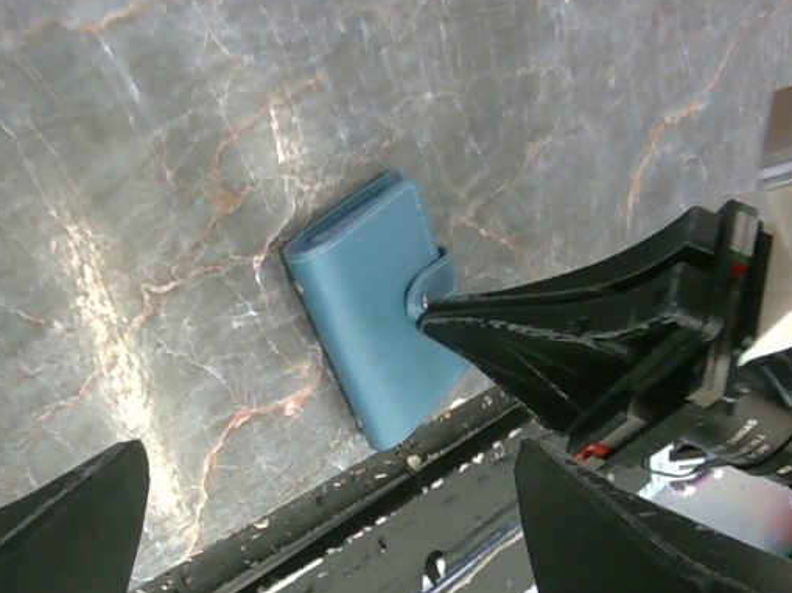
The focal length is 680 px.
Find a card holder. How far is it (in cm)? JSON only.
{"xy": [367, 260], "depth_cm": 29.1}
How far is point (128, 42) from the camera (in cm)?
22.7
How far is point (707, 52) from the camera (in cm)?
46.2
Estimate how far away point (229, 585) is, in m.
0.300
